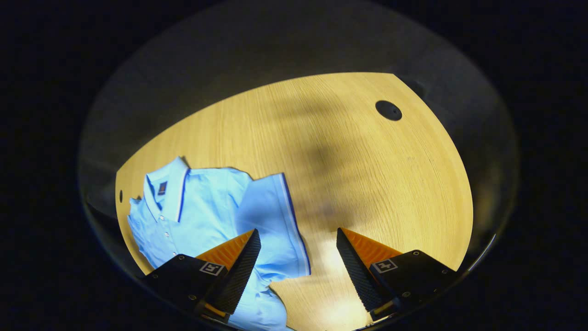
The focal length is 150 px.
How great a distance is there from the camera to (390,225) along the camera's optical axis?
0.15 m

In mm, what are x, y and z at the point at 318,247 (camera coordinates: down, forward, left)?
(112, 159, -29)

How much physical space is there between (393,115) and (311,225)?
0.809ft

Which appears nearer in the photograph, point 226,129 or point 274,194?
point 274,194

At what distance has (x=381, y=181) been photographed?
6.78 inches

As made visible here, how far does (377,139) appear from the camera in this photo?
190mm

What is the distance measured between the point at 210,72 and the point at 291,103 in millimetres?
173

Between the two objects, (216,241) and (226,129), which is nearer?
(216,241)

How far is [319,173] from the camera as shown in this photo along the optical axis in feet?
0.61

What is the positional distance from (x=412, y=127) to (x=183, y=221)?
0.45 m

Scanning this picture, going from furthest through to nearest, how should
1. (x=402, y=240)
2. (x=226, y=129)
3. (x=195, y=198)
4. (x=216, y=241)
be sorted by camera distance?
1. (x=226, y=129)
2. (x=195, y=198)
3. (x=216, y=241)
4. (x=402, y=240)

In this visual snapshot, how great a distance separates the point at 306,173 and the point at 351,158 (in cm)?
6.6

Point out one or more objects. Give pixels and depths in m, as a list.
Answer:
- bare wooden tabletop (349, 165): 0.185 m

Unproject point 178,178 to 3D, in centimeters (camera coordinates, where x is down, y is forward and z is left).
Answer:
(1.9, 19.8, 20.6)

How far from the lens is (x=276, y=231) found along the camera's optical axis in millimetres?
166

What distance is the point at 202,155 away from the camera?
0.718ft

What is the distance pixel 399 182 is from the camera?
16.7 cm

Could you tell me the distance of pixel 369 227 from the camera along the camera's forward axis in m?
0.16
